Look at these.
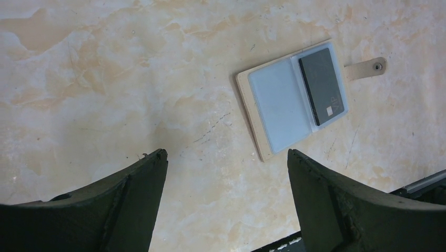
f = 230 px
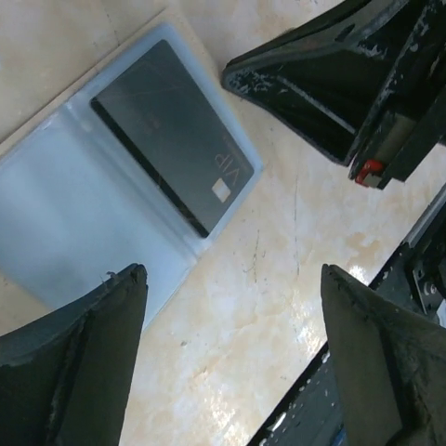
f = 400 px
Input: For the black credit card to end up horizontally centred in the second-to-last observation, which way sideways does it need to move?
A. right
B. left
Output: B.
